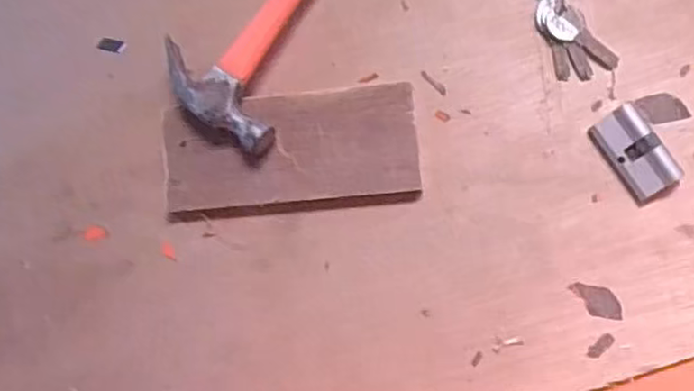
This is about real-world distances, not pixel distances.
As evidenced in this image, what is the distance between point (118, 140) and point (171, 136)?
0.152 ft

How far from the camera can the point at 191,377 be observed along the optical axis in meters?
0.49

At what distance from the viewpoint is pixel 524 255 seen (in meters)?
0.46

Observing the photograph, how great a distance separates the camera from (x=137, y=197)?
0.50 metres

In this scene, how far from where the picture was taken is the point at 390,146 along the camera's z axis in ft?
1.54

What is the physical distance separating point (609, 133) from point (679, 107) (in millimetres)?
52

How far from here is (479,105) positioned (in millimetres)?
473

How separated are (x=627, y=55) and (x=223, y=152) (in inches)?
11.26

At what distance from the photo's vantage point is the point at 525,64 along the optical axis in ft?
1.55

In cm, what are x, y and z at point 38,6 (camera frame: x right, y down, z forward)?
(-23.8, -14.5, 52.3)

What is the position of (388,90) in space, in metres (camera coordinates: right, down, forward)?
(0.029, -0.072, 0.466)

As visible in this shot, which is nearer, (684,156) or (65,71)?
(684,156)

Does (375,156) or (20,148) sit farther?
(20,148)

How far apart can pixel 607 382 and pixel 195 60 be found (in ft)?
1.18

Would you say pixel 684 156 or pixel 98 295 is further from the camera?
pixel 98 295

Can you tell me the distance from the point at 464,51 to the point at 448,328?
19.3cm

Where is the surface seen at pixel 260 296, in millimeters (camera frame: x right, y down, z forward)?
(-62, 72, 482)

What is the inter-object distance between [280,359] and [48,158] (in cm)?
23.1

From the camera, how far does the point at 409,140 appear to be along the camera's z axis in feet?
1.53

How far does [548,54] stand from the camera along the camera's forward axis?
1.542 feet

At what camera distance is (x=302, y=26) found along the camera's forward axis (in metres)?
0.49
